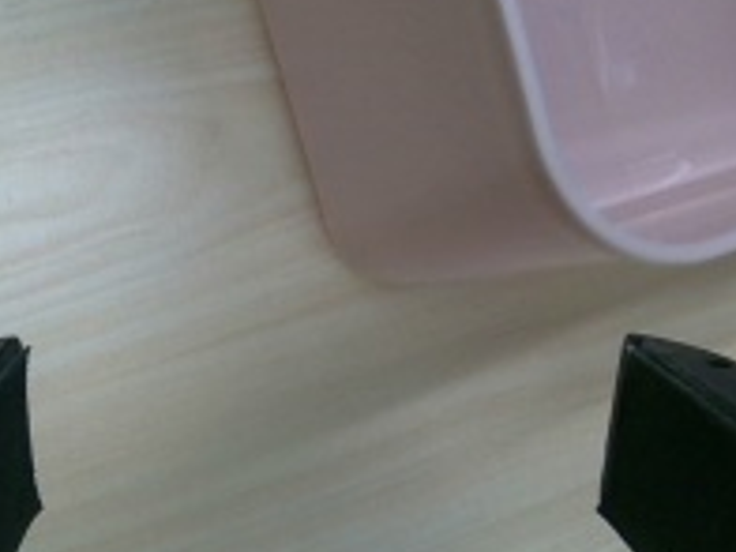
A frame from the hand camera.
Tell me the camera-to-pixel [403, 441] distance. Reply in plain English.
262 millimetres, roughly.

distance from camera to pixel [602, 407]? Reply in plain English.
I'd estimate 289 millimetres.

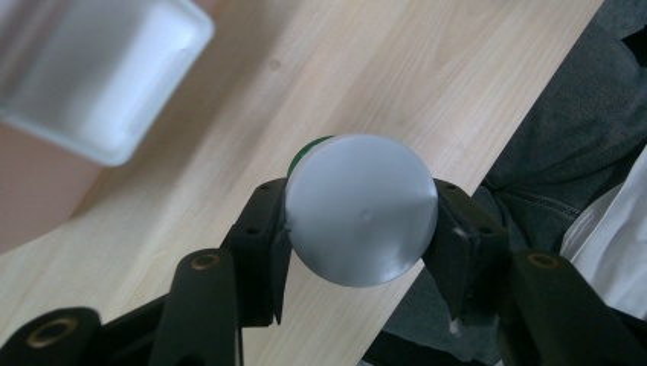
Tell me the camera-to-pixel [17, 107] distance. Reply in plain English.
70 millimetres, roughly.

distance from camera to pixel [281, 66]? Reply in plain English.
I'd estimate 187 millimetres.

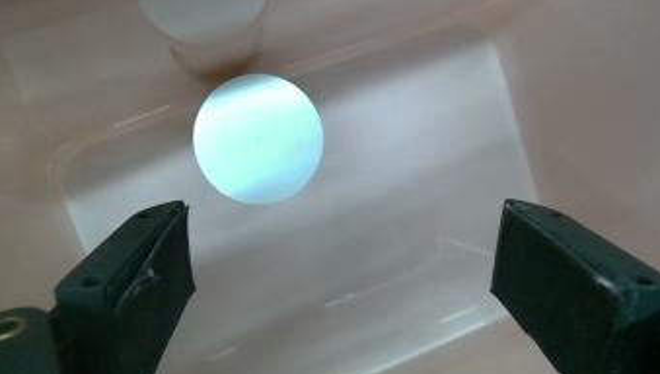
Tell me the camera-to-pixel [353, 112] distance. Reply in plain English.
190 millimetres, roughly.

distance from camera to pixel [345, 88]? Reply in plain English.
I'd estimate 188 millimetres.

